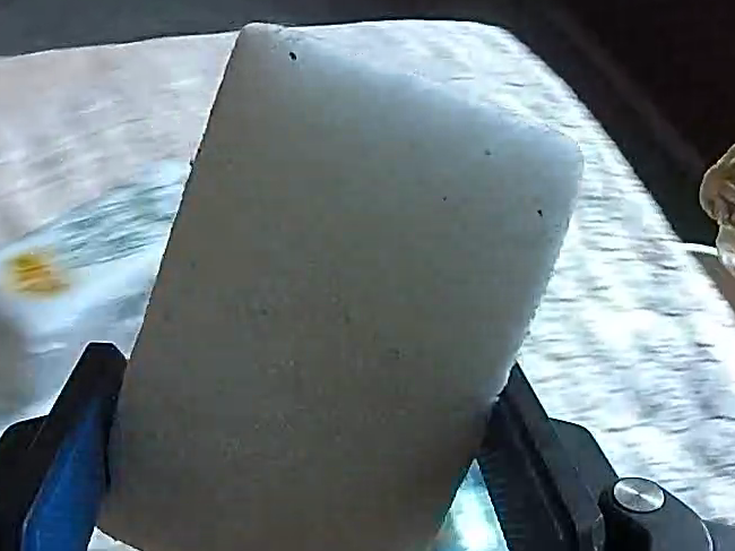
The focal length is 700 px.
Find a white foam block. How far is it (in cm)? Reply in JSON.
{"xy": [365, 237], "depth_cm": 9.7}
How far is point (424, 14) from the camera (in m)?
1.43
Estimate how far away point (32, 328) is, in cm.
20.8
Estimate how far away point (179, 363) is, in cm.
9.9
